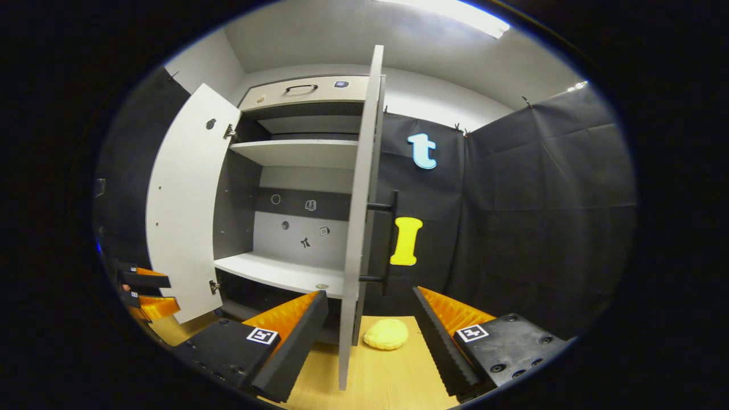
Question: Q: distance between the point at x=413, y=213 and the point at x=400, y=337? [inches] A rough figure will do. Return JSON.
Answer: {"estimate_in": 29}

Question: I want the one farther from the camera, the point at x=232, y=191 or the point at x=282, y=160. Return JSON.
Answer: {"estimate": "point at x=282, y=160"}

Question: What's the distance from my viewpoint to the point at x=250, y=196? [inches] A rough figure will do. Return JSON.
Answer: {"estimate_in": 26}

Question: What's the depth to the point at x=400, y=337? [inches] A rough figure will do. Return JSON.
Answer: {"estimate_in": 19}

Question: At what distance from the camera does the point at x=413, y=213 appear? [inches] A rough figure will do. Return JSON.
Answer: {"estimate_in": 40}

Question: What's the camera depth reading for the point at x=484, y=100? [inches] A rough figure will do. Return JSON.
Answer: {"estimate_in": 51}

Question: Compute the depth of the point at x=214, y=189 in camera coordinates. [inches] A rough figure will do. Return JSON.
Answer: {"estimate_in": 17}

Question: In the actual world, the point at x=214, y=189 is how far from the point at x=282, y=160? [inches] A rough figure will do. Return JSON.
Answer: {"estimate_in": 12}

